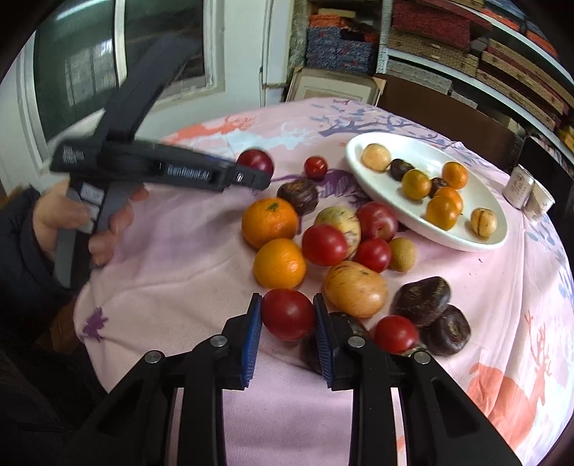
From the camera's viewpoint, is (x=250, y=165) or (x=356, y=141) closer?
(x=250, y=165)

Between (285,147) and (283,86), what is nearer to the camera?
(285,147)

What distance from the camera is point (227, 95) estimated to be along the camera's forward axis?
3.666 ft

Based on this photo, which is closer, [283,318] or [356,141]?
[283,318]

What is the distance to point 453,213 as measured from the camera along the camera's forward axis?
0.183 m

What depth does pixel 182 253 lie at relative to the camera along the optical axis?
0.178 metres

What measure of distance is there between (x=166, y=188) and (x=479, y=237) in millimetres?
395

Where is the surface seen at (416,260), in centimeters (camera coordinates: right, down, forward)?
(12.2, 1.6, 18.6)

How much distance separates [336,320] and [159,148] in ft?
0.421

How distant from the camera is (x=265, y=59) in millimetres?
1084

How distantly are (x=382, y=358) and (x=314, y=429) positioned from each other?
7.4cm

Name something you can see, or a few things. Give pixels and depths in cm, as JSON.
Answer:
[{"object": "red tomato", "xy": [288, 317], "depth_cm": 10.7}]

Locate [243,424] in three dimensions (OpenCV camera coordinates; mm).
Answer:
(-25, 101, 92)

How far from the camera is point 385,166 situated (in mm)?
265

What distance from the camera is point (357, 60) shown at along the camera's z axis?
101.8 centimetres

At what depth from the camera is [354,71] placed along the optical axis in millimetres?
1086

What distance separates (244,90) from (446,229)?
1466mm

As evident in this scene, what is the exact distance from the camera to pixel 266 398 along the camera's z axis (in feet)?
0.344
